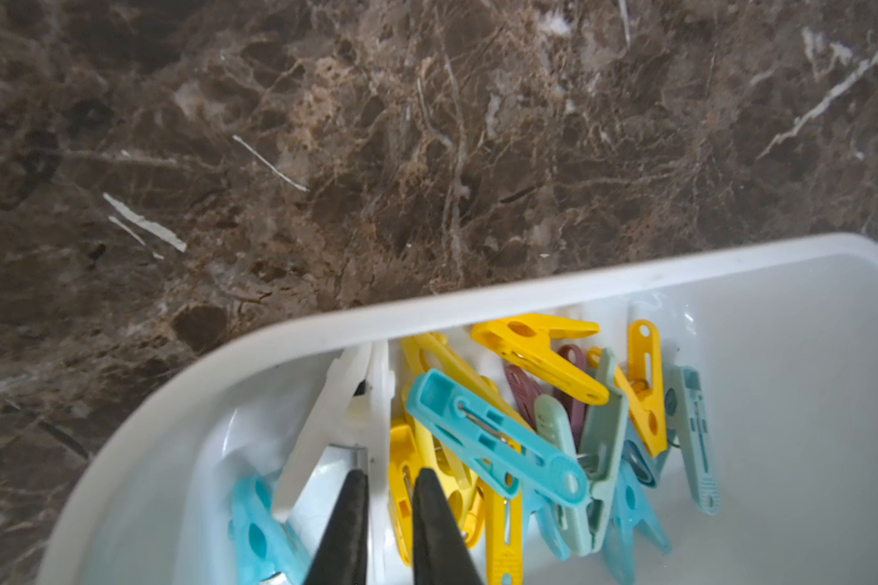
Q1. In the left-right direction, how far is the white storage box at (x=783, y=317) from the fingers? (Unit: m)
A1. right: 0.155 meters

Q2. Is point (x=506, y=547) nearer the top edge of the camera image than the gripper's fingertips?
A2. no

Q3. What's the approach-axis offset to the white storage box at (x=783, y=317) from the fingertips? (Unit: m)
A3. 0.057 meters

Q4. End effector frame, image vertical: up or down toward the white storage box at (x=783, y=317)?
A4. up

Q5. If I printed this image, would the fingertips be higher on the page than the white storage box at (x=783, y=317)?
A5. no

